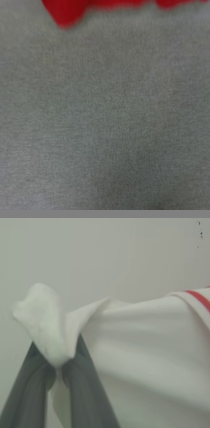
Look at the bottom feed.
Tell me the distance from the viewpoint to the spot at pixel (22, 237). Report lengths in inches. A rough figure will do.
The camera sees the spot at pixel (22, 237) at a depth of 12 in.
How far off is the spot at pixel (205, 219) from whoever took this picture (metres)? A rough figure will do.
Measured from the camera, the spot at pixel (205, 219) is 0.43 m away.
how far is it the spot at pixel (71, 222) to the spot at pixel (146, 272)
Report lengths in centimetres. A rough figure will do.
distance from the spot at pixel (71, 222) to the spot at pixel (146, 272) is roughly 14 cm
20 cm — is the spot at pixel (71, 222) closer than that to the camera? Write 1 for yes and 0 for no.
0
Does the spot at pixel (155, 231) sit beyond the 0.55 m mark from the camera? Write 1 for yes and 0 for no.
0
